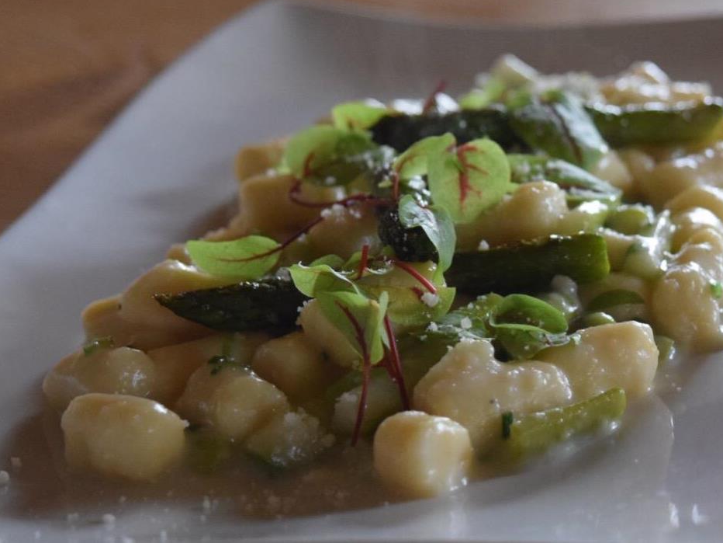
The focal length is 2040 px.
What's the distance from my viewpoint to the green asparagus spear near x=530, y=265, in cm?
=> approximately 45.3 cm
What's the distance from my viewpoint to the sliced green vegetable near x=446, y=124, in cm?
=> approximately 52.0 cm
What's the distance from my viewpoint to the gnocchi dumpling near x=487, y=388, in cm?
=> approximately 41.3 cm
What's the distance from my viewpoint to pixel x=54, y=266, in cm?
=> approximately 48.6 cm
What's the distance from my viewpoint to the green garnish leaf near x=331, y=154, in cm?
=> approximately 50.6 cm
